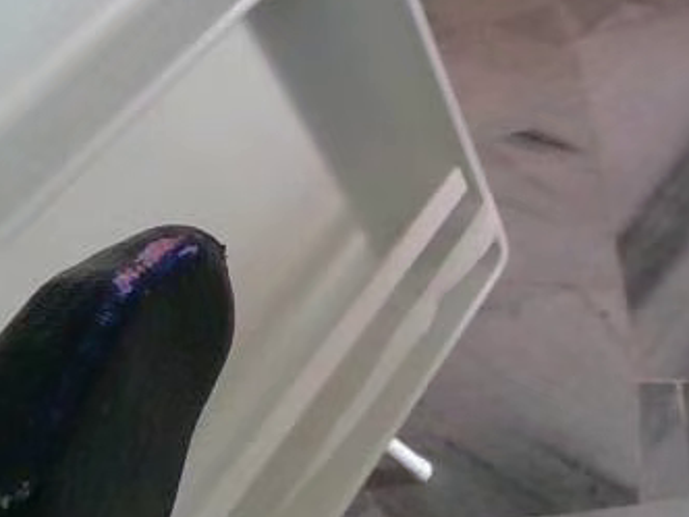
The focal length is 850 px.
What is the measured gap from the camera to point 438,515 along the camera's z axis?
2.963ft

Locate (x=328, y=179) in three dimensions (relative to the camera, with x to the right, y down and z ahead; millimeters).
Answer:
(-11, -58, 627)

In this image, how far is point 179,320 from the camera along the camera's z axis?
0.090 metres

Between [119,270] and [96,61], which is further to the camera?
[96,61]

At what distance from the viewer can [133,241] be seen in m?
0.091

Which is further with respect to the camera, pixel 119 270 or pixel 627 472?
pixel 627 472

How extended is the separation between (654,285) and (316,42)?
60.4 centimetres

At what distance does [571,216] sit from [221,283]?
3.372 feet

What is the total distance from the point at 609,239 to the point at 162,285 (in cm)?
101.2

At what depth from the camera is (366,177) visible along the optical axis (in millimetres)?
622

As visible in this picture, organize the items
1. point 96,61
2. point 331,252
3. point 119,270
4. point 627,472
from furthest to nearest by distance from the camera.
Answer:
point 627,472 → point 331,252 → point 96,61 → point 119,270

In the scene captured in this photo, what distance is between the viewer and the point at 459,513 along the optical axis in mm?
895

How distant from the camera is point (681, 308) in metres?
0.940

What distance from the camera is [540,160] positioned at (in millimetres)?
1165

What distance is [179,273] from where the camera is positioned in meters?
0.090

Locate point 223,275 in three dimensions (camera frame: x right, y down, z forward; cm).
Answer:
(-1.4, 0.2, 10.5)

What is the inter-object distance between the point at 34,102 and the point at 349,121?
21.5 cm

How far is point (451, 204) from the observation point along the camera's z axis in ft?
1.943

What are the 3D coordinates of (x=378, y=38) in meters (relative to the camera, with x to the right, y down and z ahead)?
(0.021, -0.136, 0.518)

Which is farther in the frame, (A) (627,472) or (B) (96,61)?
(A) (627,472)

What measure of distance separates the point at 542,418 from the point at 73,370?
89.9cm

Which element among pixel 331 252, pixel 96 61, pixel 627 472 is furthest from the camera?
pixel 627 472
